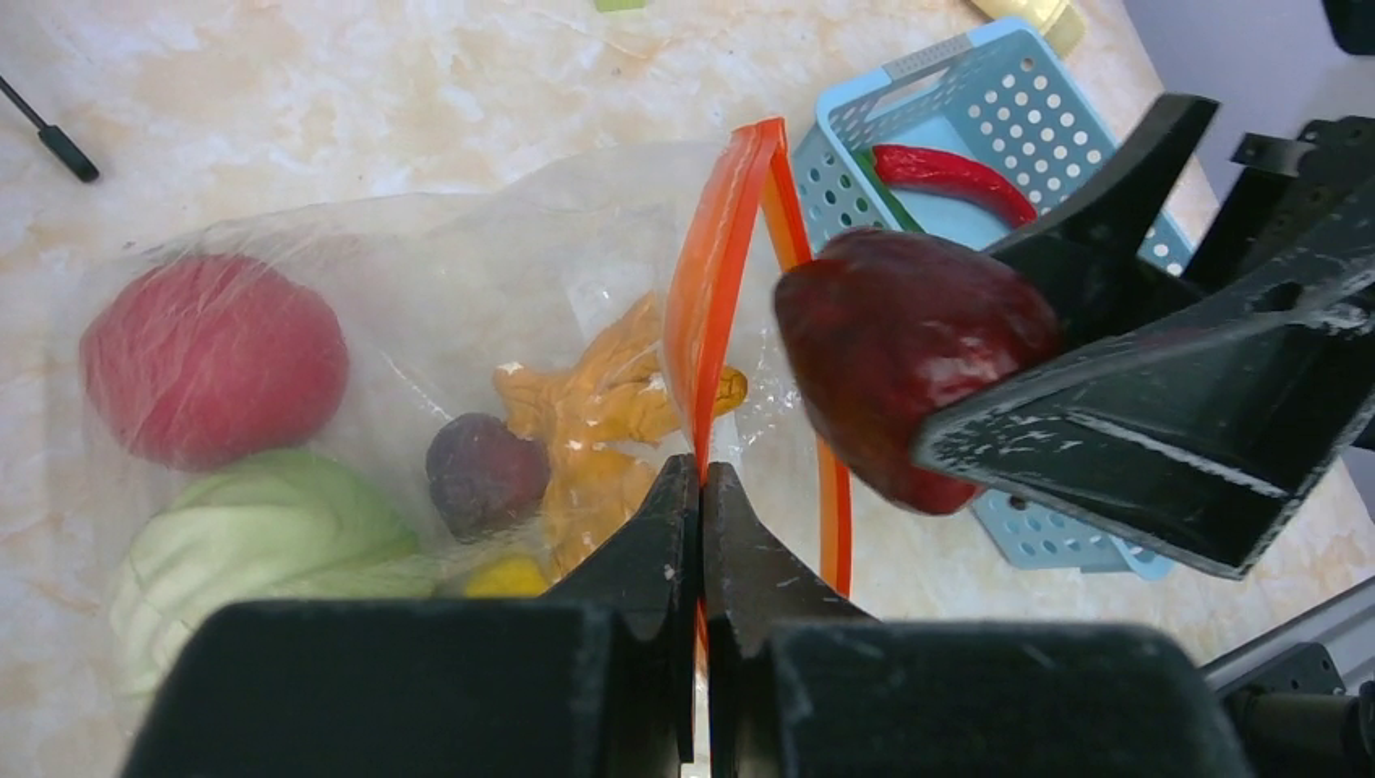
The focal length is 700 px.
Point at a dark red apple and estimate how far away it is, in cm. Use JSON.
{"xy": [913, 320], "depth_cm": 17.6}
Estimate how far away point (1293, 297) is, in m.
0.144
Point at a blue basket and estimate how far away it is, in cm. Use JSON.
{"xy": [976, 98], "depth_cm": 48.8}
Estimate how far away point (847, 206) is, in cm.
37.2
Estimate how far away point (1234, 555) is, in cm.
16.0
